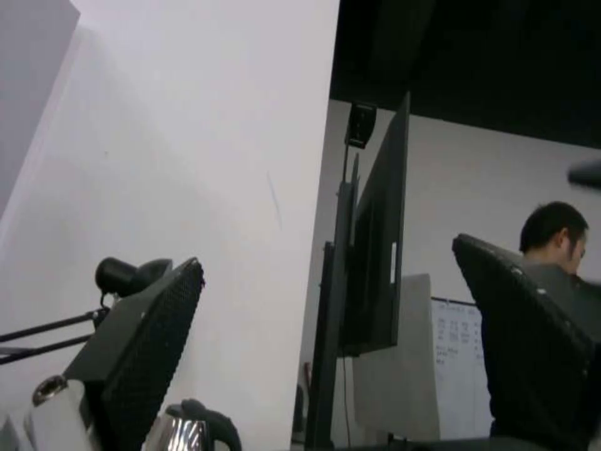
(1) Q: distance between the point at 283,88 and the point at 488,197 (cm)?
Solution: Looks like 246.6 centimeters.
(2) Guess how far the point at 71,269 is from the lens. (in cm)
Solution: 74.0 centimeters or so.
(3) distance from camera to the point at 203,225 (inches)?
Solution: The depth is 29.9 inches.
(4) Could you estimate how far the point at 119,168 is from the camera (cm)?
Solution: It's roughly 76.8 centimeters from the lens.
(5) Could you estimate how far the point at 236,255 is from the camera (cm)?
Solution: That's 76.1 centimeters.
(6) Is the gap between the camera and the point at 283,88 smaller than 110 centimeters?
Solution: Yes.
